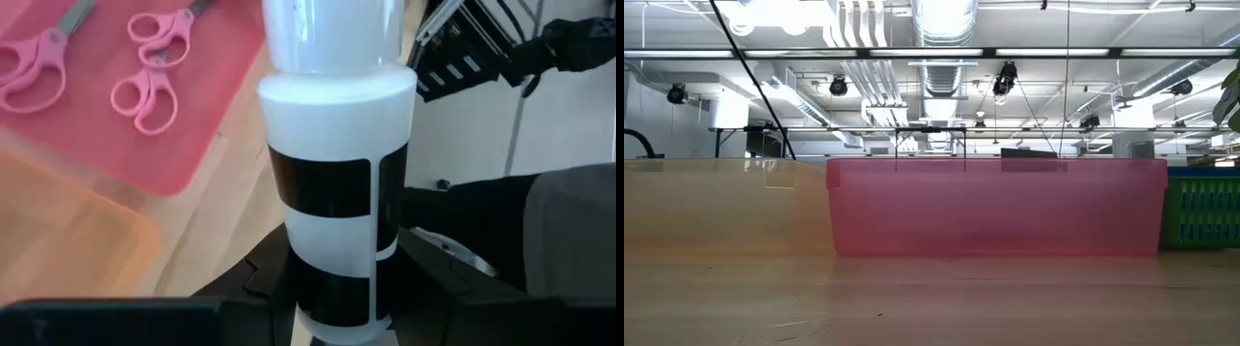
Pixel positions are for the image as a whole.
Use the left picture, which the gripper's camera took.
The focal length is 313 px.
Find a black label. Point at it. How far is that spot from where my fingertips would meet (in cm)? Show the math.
Where the fingertips would meet: at (339, 230), depth: about 11.0 cm
Black label: at (328, 187), depth: about 6.4 cm
Ahead = object depth - fingertip depth = 6.4 - 11.0 = -4.6 cm
Right of the fingertips: about -0.7 cm
Down from the fingertips: about -1.7 cm
Straight-line distance = sqrt(ahead^2 + right^2 + down^2) = sqrt((-4.6)^2 + (-0.7)^2 + (-1.7)^2) = 5.0 cm
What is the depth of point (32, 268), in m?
0.244
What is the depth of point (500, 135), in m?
2.205
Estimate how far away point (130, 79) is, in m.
0.284
